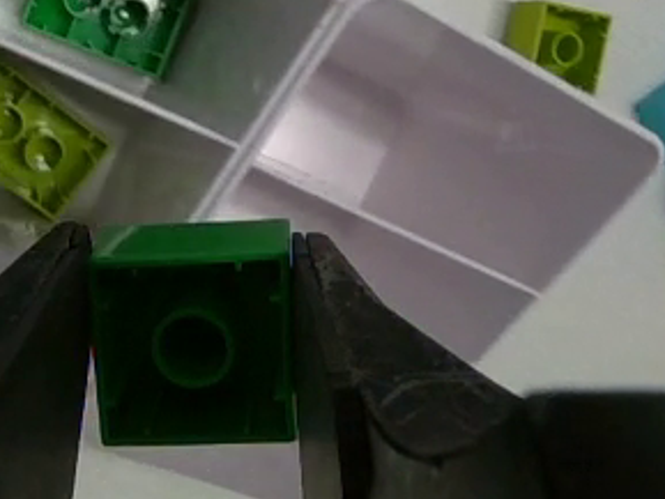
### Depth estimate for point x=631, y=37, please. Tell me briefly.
The estimated depth of point x=631, y=37 from the camera is 0.385 m.

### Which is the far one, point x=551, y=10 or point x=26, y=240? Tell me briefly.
Of point x=551, y=10 and point x=26, y=240, the more distant from the viewpoint is point x=551, y=10.

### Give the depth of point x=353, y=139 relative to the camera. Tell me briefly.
Along the camera's viewing axis, point x=353, y=139 is 0.343 m out.

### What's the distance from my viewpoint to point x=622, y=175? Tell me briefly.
The camera sees point x=622, y=175 at a depth of 0.241 m.

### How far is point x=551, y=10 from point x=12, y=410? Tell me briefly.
The estimated distance from point x=12, y=410 to point x=551, y=10 is 0.300 m.

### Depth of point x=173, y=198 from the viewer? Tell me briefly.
The distance between the lens and point x=173, y=198 is 0.238 m.

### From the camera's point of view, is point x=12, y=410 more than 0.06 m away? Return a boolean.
True

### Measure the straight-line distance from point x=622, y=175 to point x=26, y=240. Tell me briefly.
The 3D distance between point x=622, y=175 and point x=26, y=240 comes to 0.179 m.

